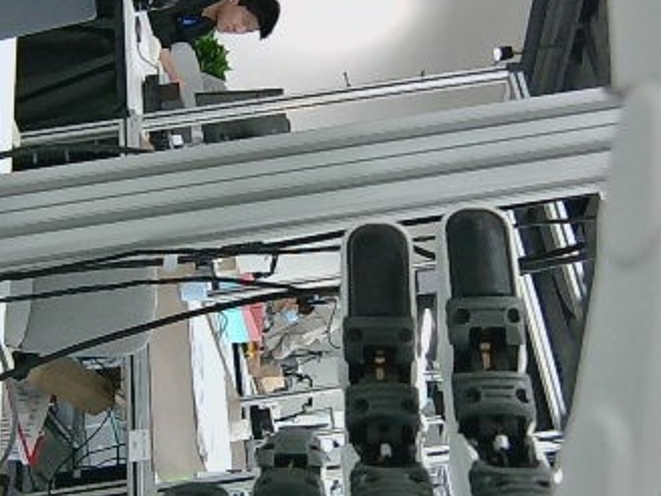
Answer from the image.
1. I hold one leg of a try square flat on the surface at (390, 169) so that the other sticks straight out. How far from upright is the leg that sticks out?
89°.
